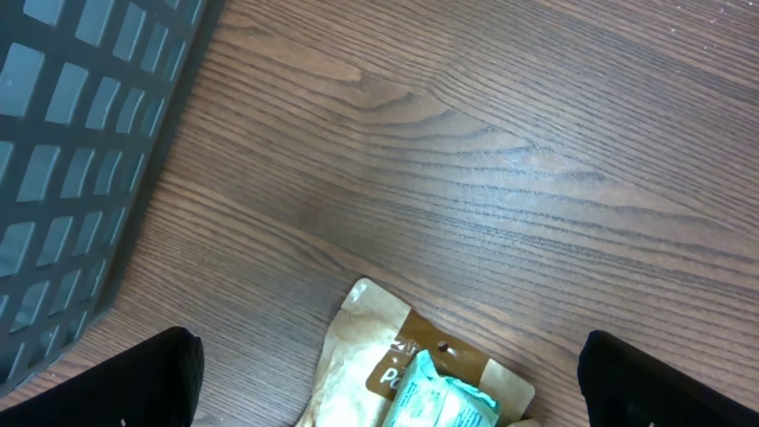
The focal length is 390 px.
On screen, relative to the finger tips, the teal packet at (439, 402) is lower.
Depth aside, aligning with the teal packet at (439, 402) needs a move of 1 inch to the right and 6 inches down.
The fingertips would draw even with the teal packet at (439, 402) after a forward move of 4 inches.
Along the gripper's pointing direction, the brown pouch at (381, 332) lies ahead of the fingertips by 5 inches.
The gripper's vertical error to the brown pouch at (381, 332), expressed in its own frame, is 5 inches down.
